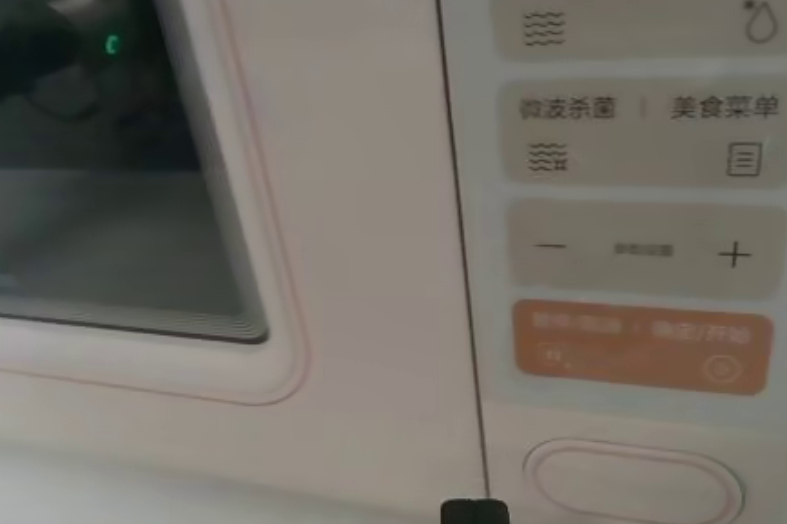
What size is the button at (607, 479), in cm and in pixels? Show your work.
Actual size ≈ 5.7 cm
Endpoints: (524, 467), (743, 500)
Size in the image = √((743 − 524)² + (500 − 467)²) = 221 px
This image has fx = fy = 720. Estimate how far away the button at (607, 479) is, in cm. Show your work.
Distance from the camera = focal length × actual size ÷ size in the image = 720 × 5.7 ÷ 221 = 18.6 cm
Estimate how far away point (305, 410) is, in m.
0.21
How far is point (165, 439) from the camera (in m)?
0.24
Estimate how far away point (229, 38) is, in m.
0.16
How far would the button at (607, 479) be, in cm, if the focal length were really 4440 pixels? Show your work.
Distance from the camera = focal length × actual size ÷ size in the image = 4440 × 5.7 ÷ 221 = 114.5 cm
